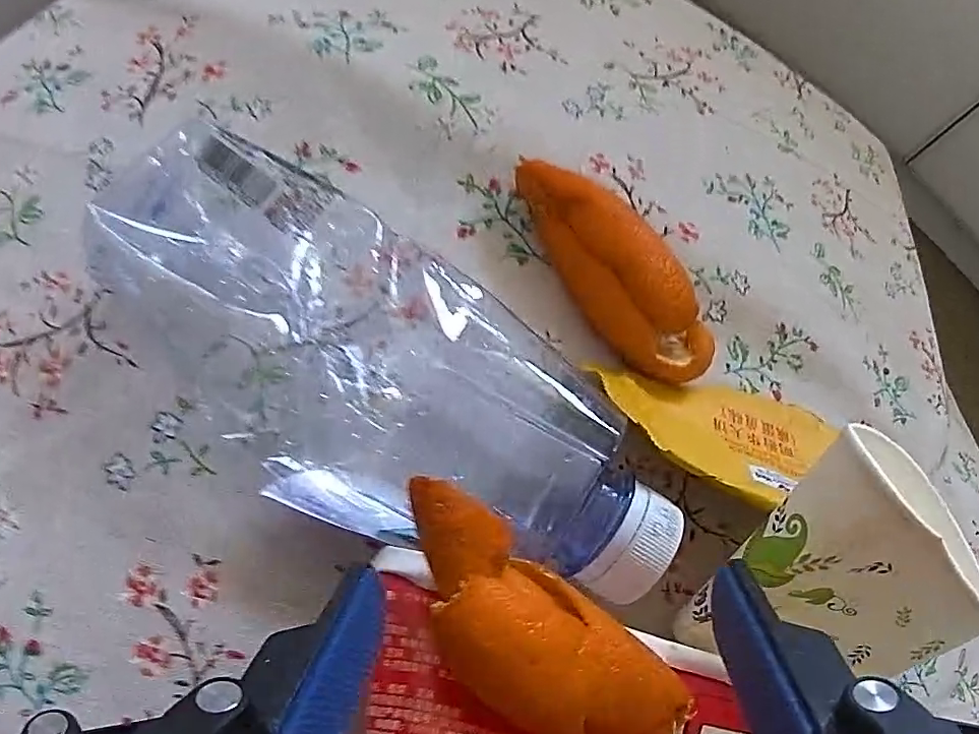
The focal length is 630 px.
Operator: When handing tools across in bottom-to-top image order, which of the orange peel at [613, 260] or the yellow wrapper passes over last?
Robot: The orange peel
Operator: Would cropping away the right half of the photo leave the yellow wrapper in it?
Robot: No
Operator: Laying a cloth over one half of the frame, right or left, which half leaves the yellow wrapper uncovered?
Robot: Left
